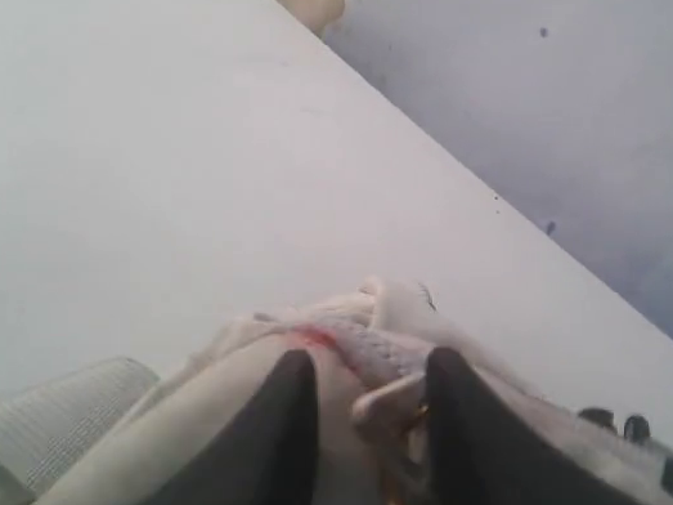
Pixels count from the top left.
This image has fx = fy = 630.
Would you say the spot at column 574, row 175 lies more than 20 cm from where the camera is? Yep.
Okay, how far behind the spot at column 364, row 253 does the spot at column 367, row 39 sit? ~15 cm.
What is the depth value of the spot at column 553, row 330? ~35 cm.
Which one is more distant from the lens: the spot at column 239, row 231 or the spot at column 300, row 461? The spot at column 239, row 231.
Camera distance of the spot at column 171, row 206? ~36 cm.
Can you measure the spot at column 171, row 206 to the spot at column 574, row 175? ~25 cm.
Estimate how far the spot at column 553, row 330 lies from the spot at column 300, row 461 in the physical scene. ~28 cm.
